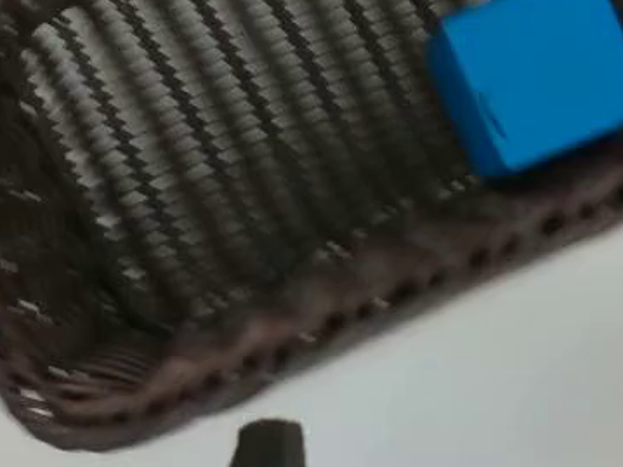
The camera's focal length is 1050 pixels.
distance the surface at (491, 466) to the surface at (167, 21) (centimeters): 23.7
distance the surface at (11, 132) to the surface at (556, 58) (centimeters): 22.5
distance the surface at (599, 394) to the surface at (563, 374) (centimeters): 1.5
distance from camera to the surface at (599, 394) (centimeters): 42.7
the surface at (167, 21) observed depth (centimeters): 47.5
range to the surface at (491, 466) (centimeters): 42.0
